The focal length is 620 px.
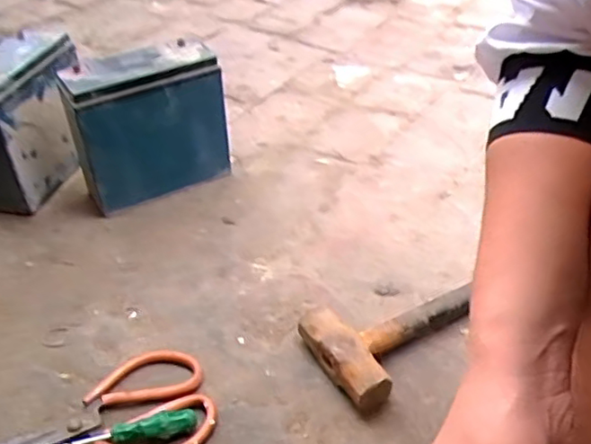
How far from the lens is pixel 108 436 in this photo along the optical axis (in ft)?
1.674

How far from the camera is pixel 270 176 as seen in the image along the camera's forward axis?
2.718 ft

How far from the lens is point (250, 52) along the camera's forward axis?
44.38 inches

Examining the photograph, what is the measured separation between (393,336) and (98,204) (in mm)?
418

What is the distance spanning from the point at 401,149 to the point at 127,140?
1.218 ft

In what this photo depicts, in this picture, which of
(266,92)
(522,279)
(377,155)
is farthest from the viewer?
(266,92)

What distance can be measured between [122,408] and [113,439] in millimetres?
39

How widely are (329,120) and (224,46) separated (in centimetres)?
33.3

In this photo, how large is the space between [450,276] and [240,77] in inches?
21.81

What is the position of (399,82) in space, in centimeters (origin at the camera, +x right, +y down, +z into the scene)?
(17.3, -23.3, 102.5)

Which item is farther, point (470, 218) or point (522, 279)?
point (470, 218)

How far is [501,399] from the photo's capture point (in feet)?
0.896

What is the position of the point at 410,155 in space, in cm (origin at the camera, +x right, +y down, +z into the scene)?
(15.7, -9.1, 84.7)

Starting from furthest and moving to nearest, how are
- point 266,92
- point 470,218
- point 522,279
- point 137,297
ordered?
point 266,92 > point 470,218 > point 137,297 > point 522,279

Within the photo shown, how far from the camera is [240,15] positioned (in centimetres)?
131.1

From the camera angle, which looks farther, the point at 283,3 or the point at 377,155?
the point at 283,3

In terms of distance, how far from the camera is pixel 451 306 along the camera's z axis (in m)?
0.600

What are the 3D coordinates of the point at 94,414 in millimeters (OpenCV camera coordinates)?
(-173, 166, 531)

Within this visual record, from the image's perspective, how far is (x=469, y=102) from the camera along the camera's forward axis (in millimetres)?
931

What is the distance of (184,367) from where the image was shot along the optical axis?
0.576 metres

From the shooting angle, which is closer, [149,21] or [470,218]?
[470,218]

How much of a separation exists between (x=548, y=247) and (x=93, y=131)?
0.546 metres

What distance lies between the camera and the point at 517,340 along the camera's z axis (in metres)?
0.281
